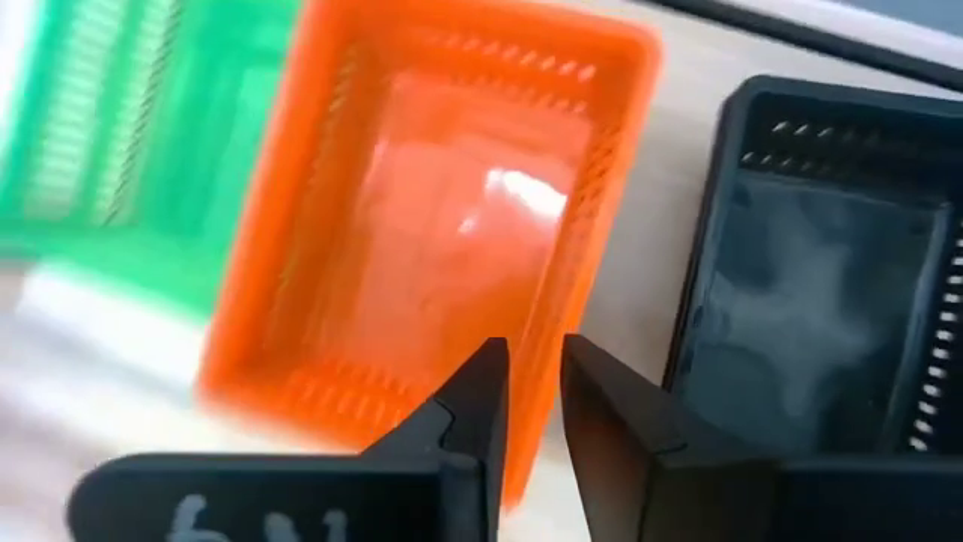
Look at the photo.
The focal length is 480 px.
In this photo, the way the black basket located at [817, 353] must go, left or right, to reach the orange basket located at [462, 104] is left.
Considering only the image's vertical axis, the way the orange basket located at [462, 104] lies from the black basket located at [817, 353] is up.
